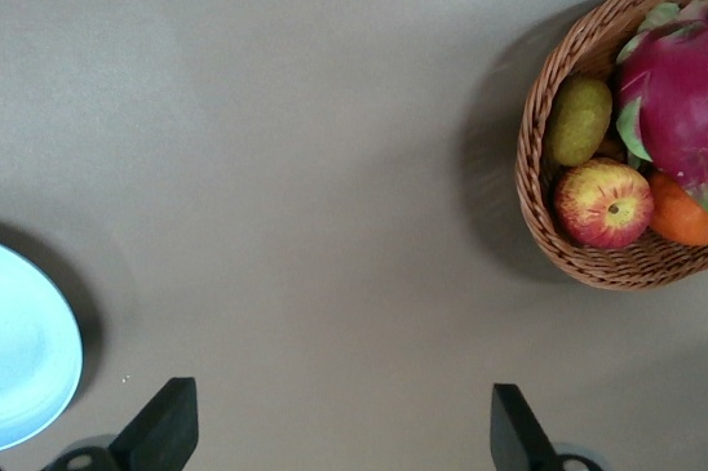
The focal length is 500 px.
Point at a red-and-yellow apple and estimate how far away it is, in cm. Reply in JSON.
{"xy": [605, 203], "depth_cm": 37.5}
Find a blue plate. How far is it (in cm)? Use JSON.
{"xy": [10, 345], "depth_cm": 40.7}
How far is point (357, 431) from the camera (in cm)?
49.6
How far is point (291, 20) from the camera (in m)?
0.38
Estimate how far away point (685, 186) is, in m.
0.37
